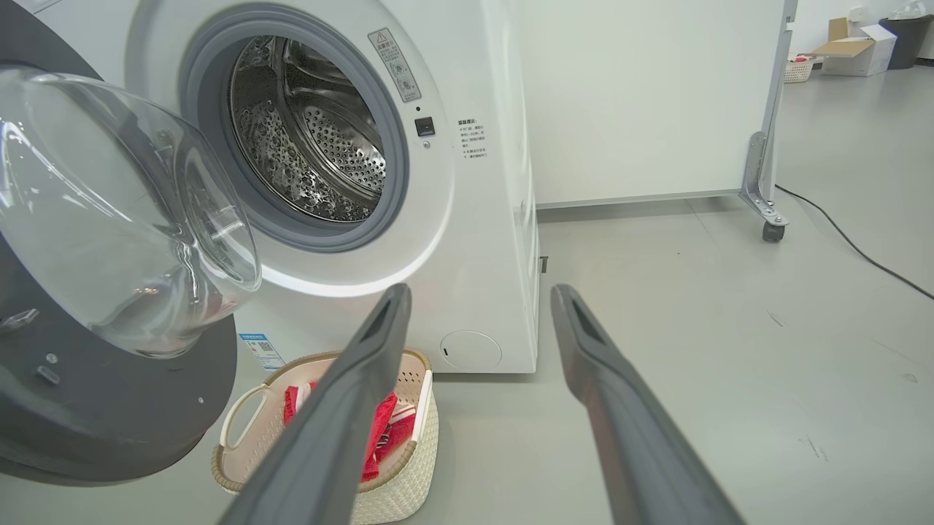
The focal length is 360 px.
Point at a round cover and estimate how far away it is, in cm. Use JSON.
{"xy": [471, 349], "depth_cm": 57.0}
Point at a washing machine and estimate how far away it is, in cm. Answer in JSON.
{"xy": [482, 240], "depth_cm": 45.8}
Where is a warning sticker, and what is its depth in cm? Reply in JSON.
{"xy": [393, 54], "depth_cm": 36.2}
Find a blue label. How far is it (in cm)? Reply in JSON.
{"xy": [257, 351], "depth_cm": 69.1}
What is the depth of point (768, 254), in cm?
73.4
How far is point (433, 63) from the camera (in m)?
0.356
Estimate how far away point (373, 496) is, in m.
0.383
